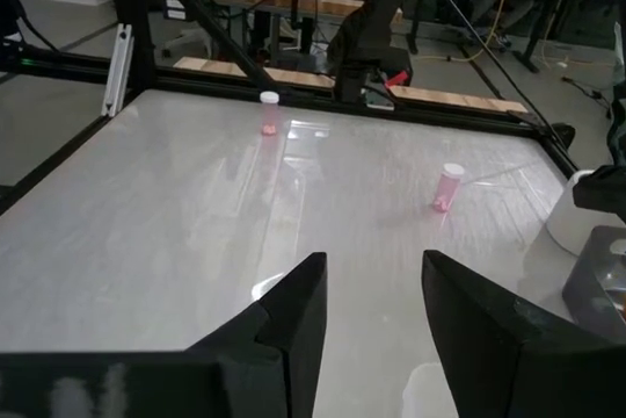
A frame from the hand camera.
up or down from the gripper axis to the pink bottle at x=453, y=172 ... down
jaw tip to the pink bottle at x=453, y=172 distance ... 14.8 inches
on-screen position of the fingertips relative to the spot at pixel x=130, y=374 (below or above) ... above
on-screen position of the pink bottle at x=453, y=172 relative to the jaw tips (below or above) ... above
